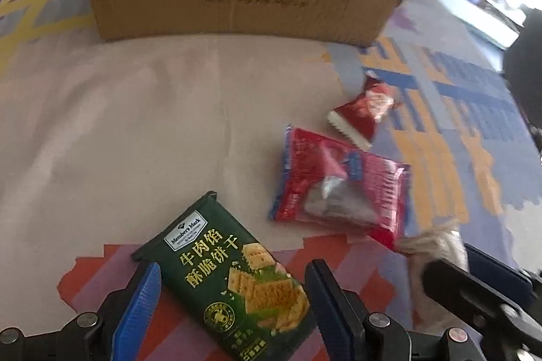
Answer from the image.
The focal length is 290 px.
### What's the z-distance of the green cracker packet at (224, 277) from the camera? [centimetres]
12.5 cm

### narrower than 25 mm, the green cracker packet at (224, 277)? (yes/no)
no

